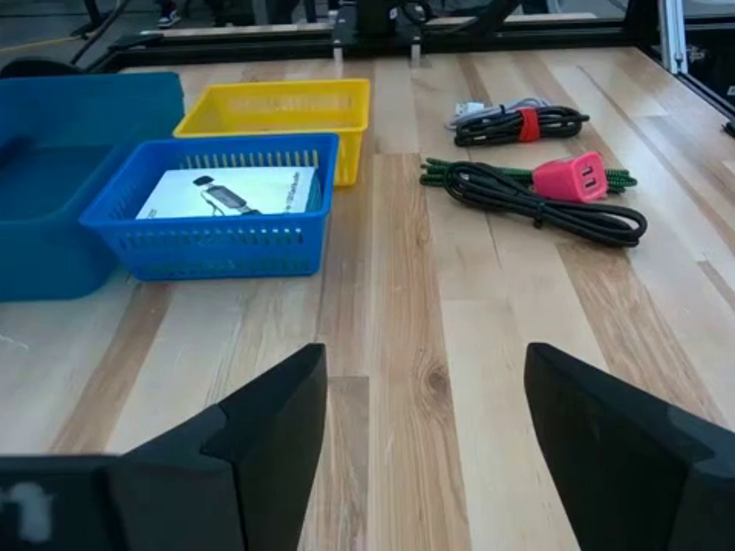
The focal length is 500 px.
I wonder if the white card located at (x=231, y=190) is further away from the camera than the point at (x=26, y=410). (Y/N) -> Y.
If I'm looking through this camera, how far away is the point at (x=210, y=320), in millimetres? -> Looks like 318 millimetres.
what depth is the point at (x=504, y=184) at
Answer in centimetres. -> Its depth is about 38.2 centimetres.
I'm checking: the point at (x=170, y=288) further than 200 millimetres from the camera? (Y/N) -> Y.
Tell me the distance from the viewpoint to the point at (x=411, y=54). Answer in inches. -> It's roughly 27.4 inches from the lens.
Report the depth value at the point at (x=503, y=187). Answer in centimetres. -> Close to 38.1 centimetres.
